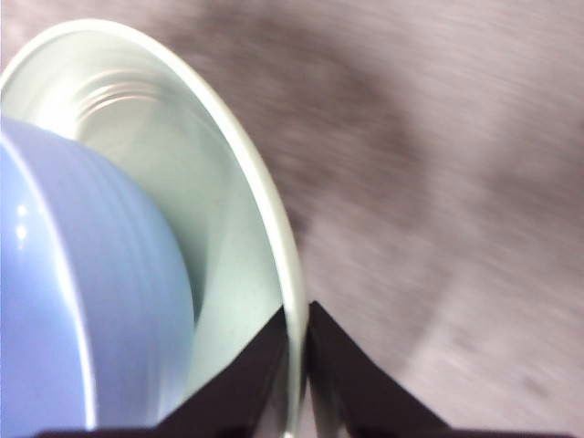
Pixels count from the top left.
Input: Which is further into the scene, pixel (111, 422) or pixel (36, 411)?
Output: pixel (36, 411)
Input: How far is pixel (127, 384) from where the picture was taken?
Output: 10.6 centimeters
Input: What distance separates pixel (218, 320) from the camera?
Output: 16.2 centimeters
Input: Need the farther of pixel (540, 268) and pixel (116, 359) from the camera.
Output: pixel (540, 268)
Input: How far from the camera would you say pixel (11, 286) is?
Output: 15.4 centimeters
